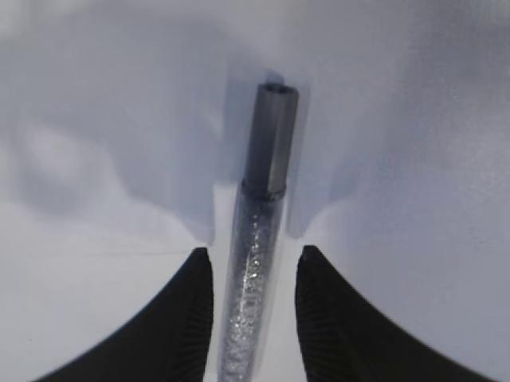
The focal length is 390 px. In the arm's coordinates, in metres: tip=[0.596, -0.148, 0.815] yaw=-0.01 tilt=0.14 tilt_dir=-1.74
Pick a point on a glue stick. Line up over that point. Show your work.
Glue stick: pixel (253, 295)
Where the gripper would land: (252, 243)
Error right in the picture ≈ 0.000 m
Error up in the picture ≈ -0.023 m
Picture right, in the arm's axes = (cos(yaw), sin(yaw)) = (cos(-0.01), sin(-0.01)) = (1.000, -0.010)
Picture up, in the arm's axes = (-sin(yaw), cos(yaw)) = (0.010, 1.000)
Move = error right × picture right + error up × picture up = 0.000 × (1.000, -0.010) + (-0.023) × (0.010, 1.000) = (0.000, -0.023) m
New position = tip + move = (0.596, -0.148) + (0.000, -0.023) = (0.596, -0.171) m
Length of the move = √(0.000² + (-0.023)²) = 0.023 m
Already lined up (within 0.02 m)? 0.023 ≥ 0.02, so no
